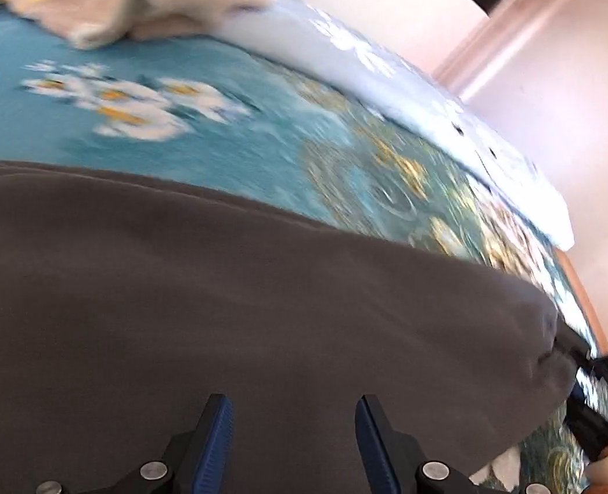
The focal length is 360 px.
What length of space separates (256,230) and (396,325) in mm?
95

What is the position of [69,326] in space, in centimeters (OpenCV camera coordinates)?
(-9.0, 2.7, 11.5)

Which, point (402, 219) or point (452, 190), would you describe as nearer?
point (402, 219)

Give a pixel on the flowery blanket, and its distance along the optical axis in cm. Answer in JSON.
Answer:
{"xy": [200, 152], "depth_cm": 24.9}

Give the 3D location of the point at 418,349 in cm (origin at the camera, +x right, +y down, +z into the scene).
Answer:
(6.7, 5.7, 19.4)

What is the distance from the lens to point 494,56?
2.173 metres

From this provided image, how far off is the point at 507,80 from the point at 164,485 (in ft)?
9.738

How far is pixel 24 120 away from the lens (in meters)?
0.186

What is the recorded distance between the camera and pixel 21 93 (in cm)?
20.0

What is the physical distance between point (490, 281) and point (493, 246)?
0.669 ft

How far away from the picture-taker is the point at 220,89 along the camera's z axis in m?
0.329

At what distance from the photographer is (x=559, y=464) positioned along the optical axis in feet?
0.835

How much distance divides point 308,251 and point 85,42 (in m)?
0.337

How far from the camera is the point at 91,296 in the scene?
12.5 cm

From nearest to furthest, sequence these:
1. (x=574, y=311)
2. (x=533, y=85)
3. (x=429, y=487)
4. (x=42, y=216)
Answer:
(x=429, y=487) < (x=42, y=216) < (x=574, y=311) < (x=533, y=85)

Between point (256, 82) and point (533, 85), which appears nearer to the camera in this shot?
point (256, 82)

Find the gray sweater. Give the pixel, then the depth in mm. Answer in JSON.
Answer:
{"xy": [154, 320], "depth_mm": 134}

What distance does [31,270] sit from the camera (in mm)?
118

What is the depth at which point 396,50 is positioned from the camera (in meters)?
1.488
